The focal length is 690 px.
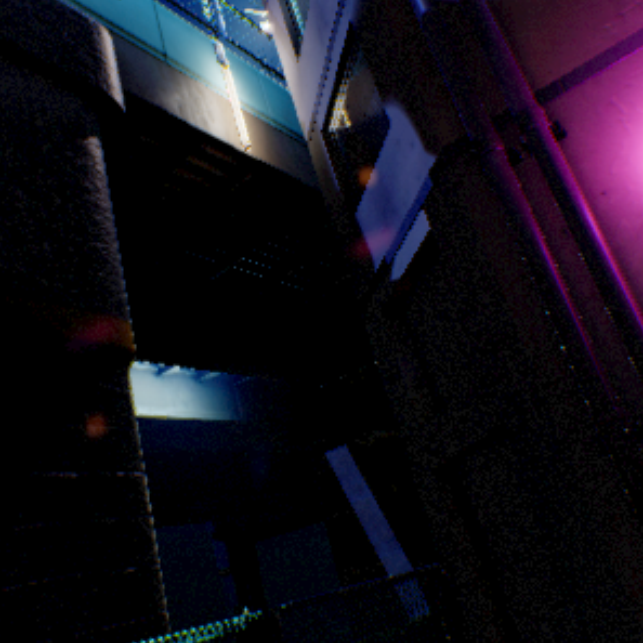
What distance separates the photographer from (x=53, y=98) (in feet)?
23.3

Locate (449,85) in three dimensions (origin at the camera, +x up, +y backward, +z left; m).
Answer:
(2.21, -6.45, -1.15)

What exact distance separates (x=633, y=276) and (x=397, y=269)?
3.18 meters

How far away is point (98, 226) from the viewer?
272 inches

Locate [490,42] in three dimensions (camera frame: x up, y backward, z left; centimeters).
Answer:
(253, -625, -148)

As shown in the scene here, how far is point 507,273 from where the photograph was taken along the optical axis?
627 centimetres

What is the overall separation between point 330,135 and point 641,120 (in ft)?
17.3

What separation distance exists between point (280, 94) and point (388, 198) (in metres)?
6.88

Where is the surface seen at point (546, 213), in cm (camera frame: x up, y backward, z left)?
(96, -615, -190)

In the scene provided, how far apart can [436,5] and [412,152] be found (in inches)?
58.6

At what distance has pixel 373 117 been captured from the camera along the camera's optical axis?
32.3ft

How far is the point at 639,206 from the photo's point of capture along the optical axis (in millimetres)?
5755

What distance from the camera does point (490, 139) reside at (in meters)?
6.13

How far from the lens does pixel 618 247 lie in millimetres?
5801

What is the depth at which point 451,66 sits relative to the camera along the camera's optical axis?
6437mm

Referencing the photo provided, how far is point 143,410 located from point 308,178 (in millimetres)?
9543

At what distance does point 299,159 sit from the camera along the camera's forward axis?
1364cm

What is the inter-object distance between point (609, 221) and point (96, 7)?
26.1 feet
